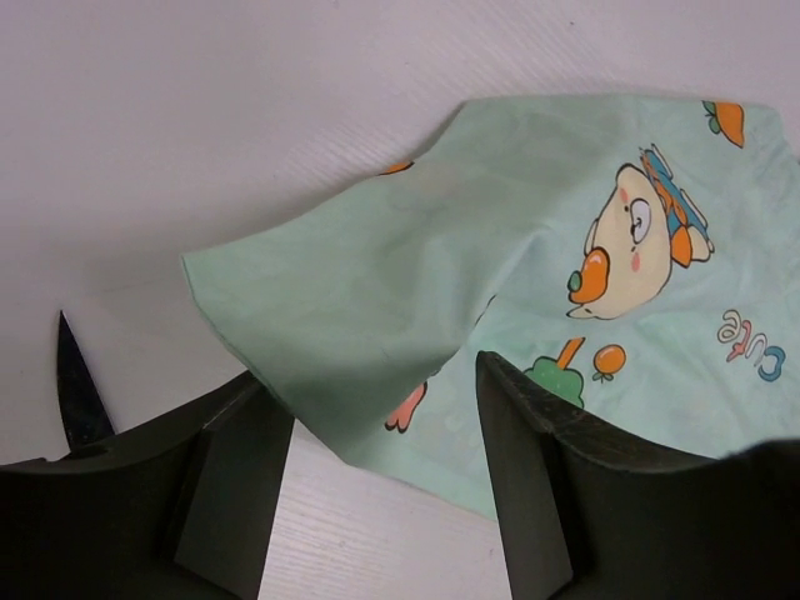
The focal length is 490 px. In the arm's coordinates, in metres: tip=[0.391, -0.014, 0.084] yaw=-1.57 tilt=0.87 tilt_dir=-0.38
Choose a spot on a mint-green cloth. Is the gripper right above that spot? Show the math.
Mint-green cloth: at (620, 230)
Going straight down, the gripper lands at: (362, 349)
Offset right in the image ≈ 0.129 m
Offset up in the image ≈ 0.042 m
Image right, in the arm's axes = (cos(yaw), sin(yaw)) = (cos(-1.57), sin(-1.57)) = (0.001, -1.000)
Image up, in the arm's axes = (-sin(yaw), cos(yaw)) = (1.000, 0.001)
Move = offset right × image right + offset up × image up = 0.129 × (0.001, -1.000) + 0.042 × (1.000, 0.001) = (0.042, -0.129) m
Target = tip + move = (0.391, -0.014) + (0.042, -0.129) = (0.433, -0.143) m
Distance to move = √(0.042² + (-0.129)²) = 0.136 m
Lined up (within 0.02 m)? 0.136 ≥ 0.02, so no
